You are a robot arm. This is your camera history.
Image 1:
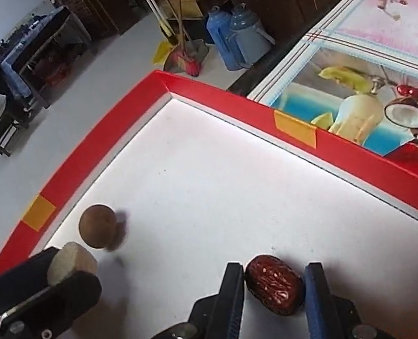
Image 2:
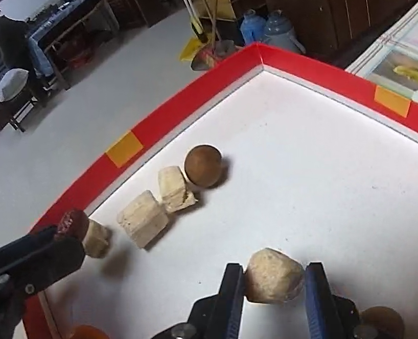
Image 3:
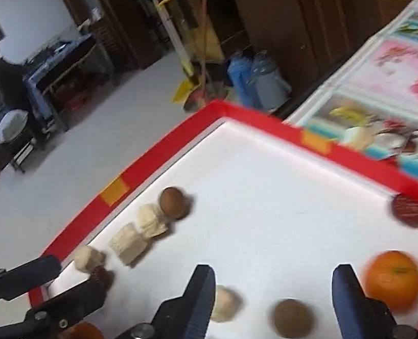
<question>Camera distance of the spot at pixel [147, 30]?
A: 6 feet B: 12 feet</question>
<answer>B: 12 feet</answer>
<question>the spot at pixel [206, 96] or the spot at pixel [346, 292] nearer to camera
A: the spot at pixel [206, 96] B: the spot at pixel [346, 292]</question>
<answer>B: the spot at pixel [346, 292]</answer>
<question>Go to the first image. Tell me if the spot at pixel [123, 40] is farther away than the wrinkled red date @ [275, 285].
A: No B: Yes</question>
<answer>B: Yes</answer>
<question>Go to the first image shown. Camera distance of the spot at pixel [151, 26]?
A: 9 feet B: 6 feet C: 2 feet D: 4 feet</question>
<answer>A: 9 feet</answer>
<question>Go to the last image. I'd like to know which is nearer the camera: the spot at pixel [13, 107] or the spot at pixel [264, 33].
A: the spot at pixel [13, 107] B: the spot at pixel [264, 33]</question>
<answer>B: the spot at pixel [264, 33]</answer>
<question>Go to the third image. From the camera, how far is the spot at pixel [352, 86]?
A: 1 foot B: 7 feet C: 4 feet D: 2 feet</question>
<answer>A: 1 foot</answer>
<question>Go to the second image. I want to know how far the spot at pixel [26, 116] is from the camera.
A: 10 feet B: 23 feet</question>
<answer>A: 10 feet</answer>
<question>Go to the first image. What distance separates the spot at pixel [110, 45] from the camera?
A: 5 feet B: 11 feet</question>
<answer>B: 11 feet</answer>
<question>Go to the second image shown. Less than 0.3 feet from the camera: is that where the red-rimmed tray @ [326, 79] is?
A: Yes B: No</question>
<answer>B: No</answer>
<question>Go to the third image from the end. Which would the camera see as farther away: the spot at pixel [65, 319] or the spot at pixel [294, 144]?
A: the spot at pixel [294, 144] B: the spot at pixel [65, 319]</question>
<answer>A: the spot at pixel [294, 144]</answer>
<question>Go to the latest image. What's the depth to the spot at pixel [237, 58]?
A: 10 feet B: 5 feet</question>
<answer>B: 5 feet</answer>
